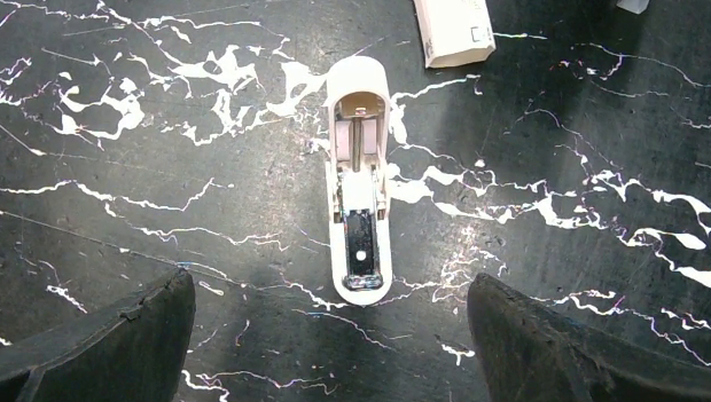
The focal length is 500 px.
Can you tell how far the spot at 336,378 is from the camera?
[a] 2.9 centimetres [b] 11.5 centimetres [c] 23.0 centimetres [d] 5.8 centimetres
c
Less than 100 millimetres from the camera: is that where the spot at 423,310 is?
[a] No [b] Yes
a
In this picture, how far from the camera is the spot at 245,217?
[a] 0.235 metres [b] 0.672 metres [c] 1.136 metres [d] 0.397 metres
a
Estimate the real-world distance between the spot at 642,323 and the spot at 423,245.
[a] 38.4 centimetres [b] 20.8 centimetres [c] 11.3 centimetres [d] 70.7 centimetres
c
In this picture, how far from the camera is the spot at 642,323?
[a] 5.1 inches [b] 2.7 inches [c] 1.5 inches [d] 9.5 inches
d
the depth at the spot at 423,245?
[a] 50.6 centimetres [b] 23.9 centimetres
b
